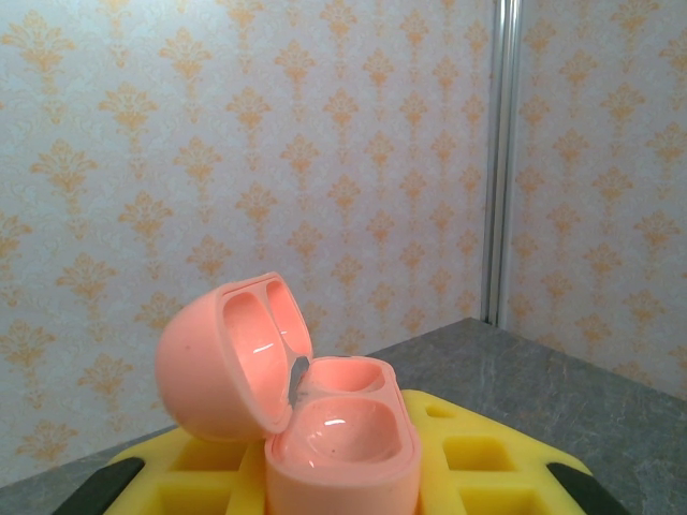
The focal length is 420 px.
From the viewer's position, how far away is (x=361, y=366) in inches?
3.94

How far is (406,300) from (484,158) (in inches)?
12.39

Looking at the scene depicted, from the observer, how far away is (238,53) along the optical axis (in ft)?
1.720

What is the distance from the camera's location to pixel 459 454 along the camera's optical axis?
7.0cm

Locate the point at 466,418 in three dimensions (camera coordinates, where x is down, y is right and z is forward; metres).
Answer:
(0.029, 0.023, 0.076)

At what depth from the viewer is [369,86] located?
0.638 meters

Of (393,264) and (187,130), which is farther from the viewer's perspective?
(393,264)

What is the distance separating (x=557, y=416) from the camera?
0.551 metres

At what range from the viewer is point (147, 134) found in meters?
0.487

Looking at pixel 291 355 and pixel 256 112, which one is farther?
pixel 256 112

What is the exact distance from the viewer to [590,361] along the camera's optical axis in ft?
2.425

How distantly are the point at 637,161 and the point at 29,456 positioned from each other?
898 millimetres

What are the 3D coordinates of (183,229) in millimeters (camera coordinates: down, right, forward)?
(-37, -195, 530)

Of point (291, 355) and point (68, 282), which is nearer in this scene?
point (291, 355)

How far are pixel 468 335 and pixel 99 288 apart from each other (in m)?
0.615

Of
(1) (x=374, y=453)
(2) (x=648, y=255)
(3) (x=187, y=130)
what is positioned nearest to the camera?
(1) (x=374, y=453)

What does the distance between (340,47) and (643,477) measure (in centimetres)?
64.3

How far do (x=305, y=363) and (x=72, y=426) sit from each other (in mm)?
543

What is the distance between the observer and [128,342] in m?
0.519

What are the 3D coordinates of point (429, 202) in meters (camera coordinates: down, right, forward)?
(-0.100, 0.163, 0.753)

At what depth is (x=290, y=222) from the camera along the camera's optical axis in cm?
61.0

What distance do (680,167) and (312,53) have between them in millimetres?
536

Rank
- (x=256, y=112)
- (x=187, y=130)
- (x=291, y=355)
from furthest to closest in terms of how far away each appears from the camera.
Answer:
(x=256, y=112) → (x=187, y=130) → (x=291, y=355)
